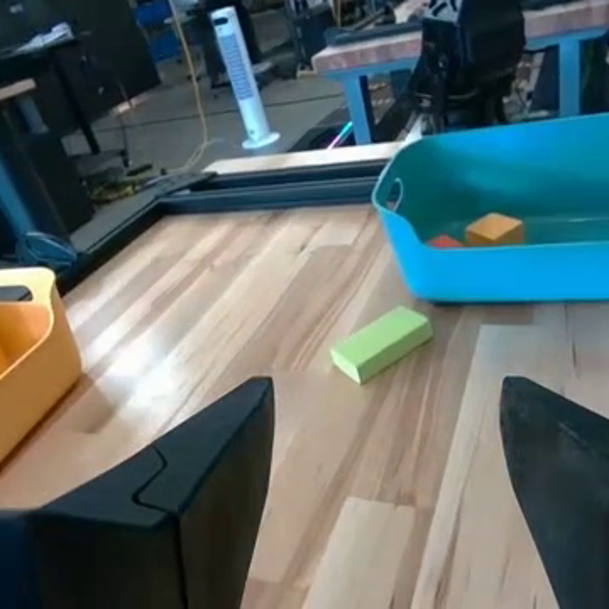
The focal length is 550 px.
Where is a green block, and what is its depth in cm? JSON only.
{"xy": [371, 349], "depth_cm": 34.0}
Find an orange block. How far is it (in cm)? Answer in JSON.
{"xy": [496, 229], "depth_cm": 39.7}
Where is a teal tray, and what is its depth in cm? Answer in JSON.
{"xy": [604, 178], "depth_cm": 42.0}
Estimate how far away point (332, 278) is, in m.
0.454
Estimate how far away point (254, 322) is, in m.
0.425
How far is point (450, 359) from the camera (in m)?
0.338
